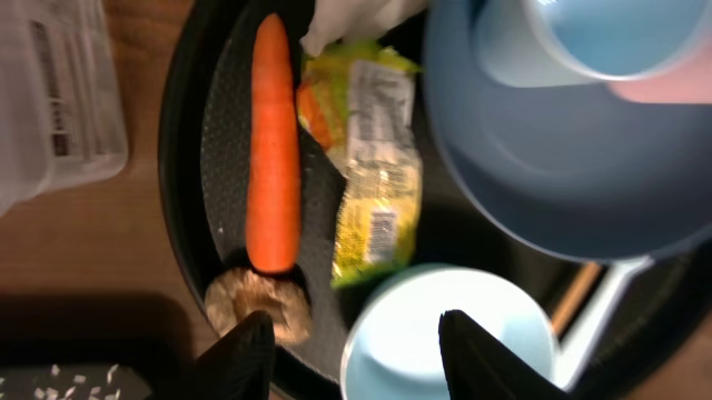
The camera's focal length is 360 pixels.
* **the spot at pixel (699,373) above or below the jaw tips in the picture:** below
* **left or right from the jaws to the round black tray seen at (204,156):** left
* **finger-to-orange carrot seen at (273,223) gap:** 0.115 m
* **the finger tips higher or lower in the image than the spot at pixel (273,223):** lower
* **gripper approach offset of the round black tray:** 0.134 m
